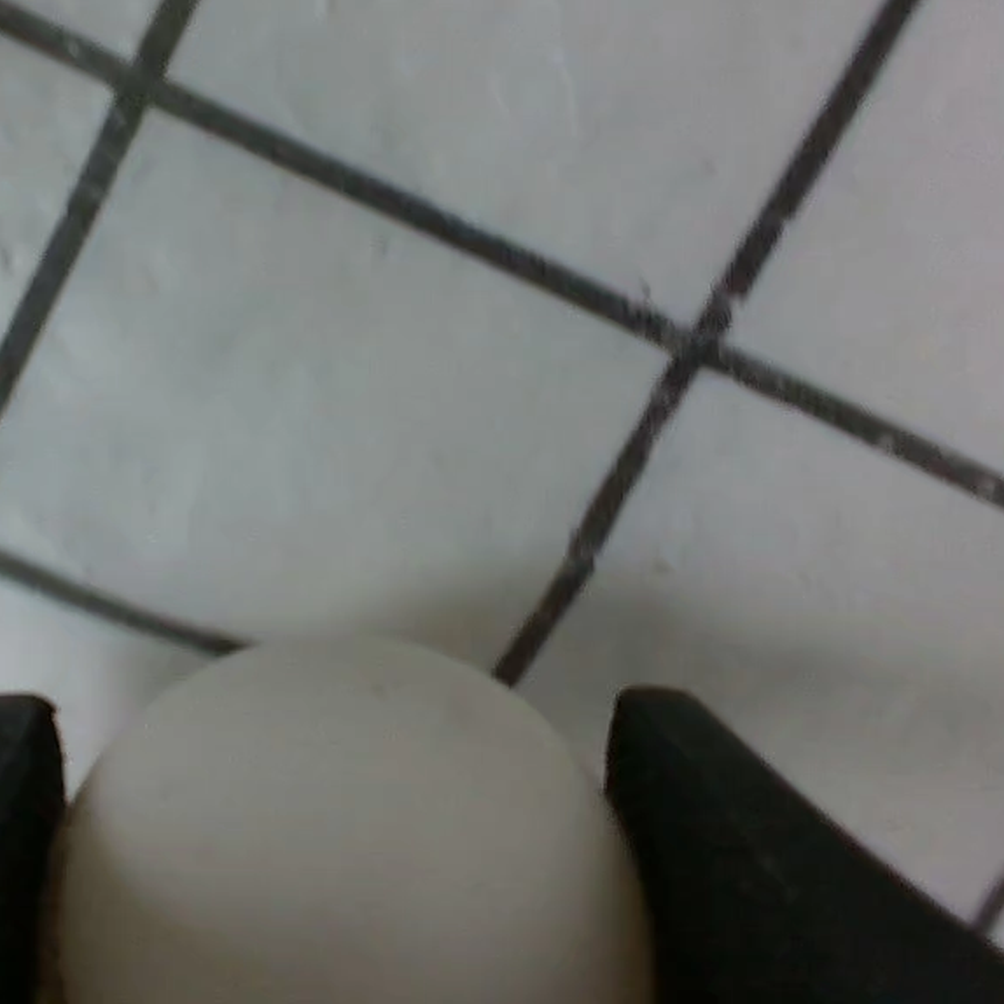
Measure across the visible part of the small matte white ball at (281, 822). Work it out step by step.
Physical span: about 3.5 cm
Endpoints: (69, 822), (614, 822)
Span in pixels = 614 - 69 = 545 px
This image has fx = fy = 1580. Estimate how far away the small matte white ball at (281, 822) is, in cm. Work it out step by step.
Distance from the camera = focal length * physical span / span in pixels = 1580 * 3.5 / 545 = 10.1 cm
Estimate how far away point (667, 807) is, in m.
0.099
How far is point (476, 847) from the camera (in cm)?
9.4
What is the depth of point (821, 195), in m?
0.121
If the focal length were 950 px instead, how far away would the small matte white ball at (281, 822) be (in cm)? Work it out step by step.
Distance from the camera = focal length * physical span / span in pixels = 950 * 3.5 / 545 = 6.1 cm
